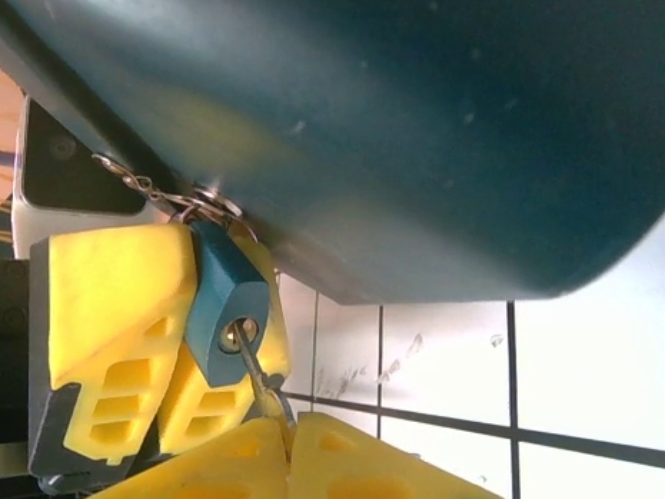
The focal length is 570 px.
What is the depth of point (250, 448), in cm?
8.0
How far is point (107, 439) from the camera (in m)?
0.13
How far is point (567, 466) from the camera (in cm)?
15.8
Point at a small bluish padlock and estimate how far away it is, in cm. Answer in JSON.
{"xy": [233, 290], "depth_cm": 10.1}
